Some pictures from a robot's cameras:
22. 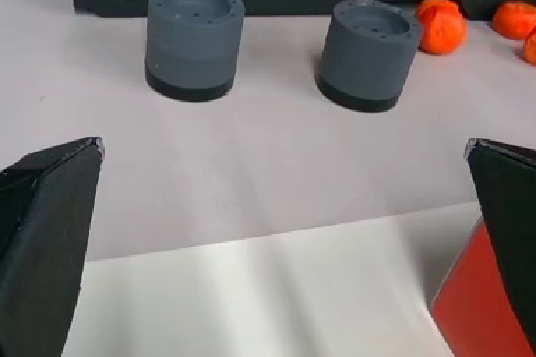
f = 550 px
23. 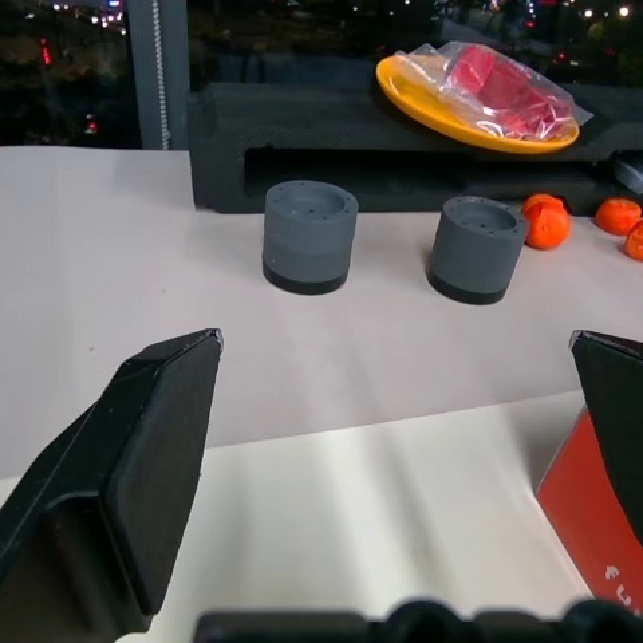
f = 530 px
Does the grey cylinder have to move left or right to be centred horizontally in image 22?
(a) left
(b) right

(a) left

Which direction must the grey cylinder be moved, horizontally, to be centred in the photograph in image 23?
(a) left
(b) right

(a) left

